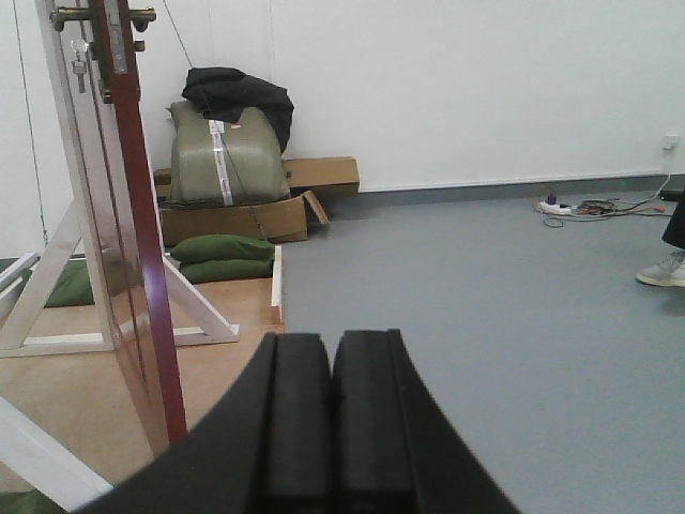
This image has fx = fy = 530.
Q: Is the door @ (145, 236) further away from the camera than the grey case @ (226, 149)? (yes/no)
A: no
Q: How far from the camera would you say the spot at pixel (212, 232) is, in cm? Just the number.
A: 286.2
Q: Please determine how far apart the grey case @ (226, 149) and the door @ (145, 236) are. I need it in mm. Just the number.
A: 1892
